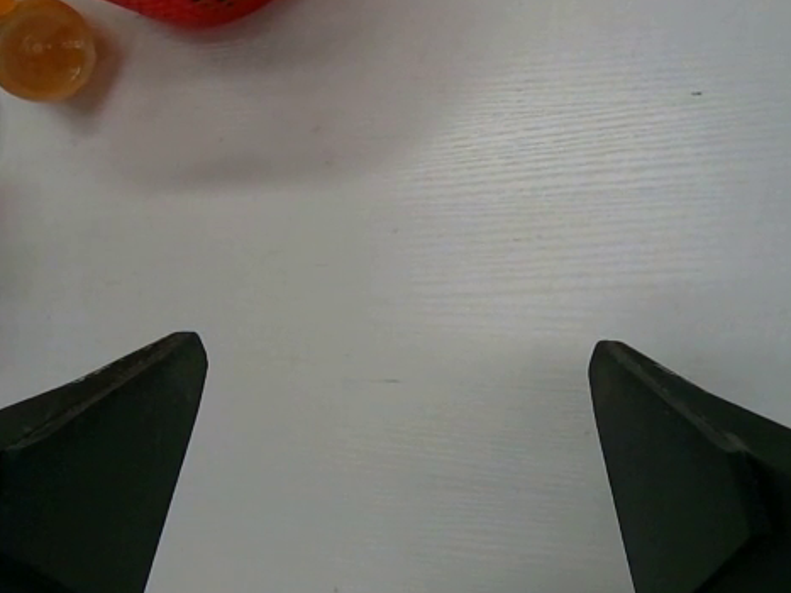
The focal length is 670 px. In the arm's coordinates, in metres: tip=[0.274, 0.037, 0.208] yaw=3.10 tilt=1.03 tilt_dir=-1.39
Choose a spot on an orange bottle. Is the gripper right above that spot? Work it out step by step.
Orange bottle: pixel (31, 33)
Going straight down, the gripper lands at: (544, 352)
Offset right in the image ≈ -0.302 m
Offset up in the image ≈ 0.191 m
Image right, in the arm's axes = (cos(yaw), sin(yaw)) = (cos(3.10), sin(3.10)) = (-0.999, 0.042)
Image up, in the arm's axes = (-sin(yaw), cos(yaw)) = (-0.042, -0.999)
Move = offset right × image right + offset up × image up = -0.302 × (-0.999, 0.042) + 0.191 × (-0.042, -0.999) = (0.294, -0.203) m
New position = tip + move = (0.274, 0.037) + (0.294, -0.203) = (0.568, -0.166) m
Distance to move = √(0.294² + (-0.203)²) = 0.357 m
Lined up (within 0.02 m)? 0.357 ≥ 0.02, so no
